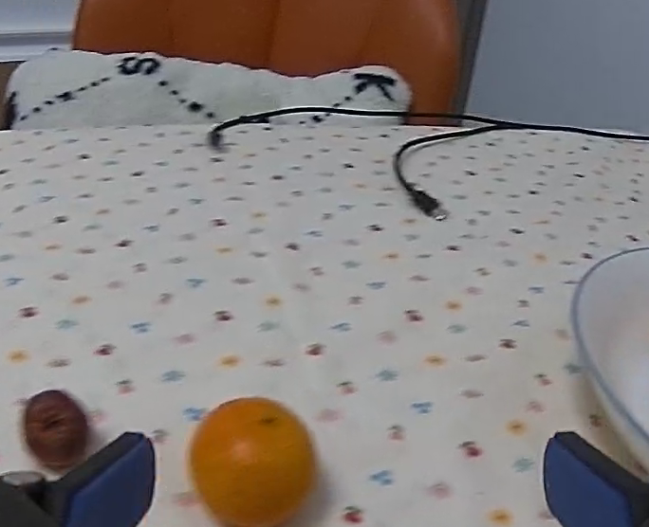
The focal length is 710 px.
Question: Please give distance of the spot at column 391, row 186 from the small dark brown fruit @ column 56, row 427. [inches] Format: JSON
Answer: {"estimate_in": 11.5}

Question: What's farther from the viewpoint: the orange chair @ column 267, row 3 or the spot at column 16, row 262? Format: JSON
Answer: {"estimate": "orange chair @ column 267, row 3"}

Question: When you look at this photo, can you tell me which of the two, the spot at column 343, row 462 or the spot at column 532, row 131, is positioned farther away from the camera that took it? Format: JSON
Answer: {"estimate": "spot at column 532, row 131"}

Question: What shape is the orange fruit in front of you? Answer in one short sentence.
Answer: The orange fruit is round.

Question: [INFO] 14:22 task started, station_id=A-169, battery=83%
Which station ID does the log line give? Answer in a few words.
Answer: Station A-169

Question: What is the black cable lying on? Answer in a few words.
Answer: On the patterned tablecloth

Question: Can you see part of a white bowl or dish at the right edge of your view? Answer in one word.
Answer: Yes

